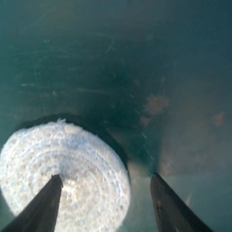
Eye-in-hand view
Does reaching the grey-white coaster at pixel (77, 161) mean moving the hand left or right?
Easy: left.
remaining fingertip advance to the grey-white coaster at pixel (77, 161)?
Roughly 0.008 metres ahead of the tips.
